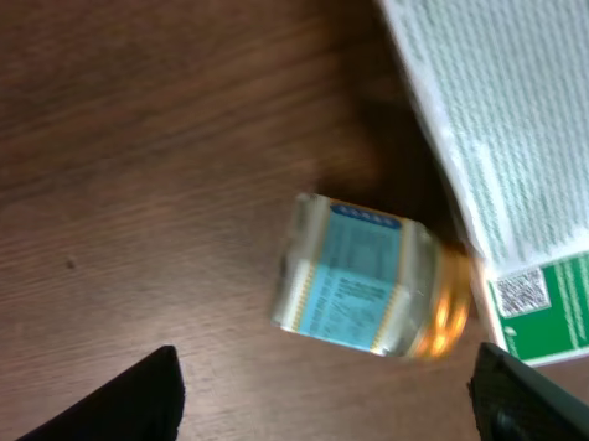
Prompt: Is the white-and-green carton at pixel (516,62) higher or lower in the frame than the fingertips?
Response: In the frame, the white-and-green carton at pixel (516,62) appears higher than the fingertips.

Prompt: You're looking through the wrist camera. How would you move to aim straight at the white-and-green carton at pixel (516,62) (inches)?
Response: 1.7 inches to the right and 2.6 inches up in the tool frame.

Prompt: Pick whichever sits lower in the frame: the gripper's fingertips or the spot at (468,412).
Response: In the frame, the spot at (468,412) appears lower than the gripper's fingertips.

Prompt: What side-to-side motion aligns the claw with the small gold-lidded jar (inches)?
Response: Probably 0.5 inches to the right.

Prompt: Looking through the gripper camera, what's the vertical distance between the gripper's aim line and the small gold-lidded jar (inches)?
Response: Go 0.5 inches up.

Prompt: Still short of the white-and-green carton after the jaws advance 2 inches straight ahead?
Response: no

